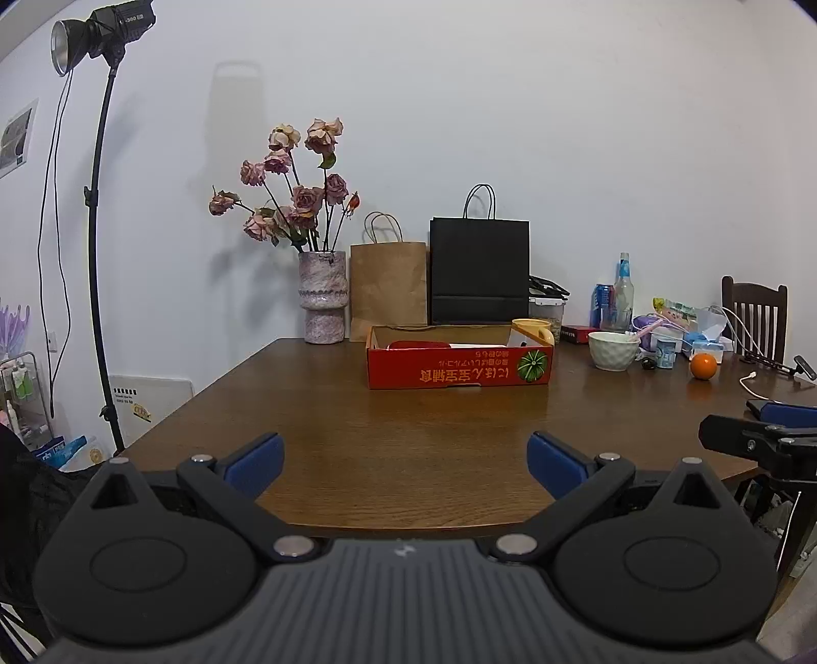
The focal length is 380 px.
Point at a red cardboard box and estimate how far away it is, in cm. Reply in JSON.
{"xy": [392, 367], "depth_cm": 63.4}
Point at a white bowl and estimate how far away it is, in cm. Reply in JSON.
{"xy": [614, 351], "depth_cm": 70.8}
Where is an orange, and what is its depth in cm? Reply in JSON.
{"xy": [704, 365], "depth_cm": 63.3}
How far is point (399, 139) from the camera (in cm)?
98.2
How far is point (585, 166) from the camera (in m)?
0.98
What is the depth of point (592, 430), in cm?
46.8
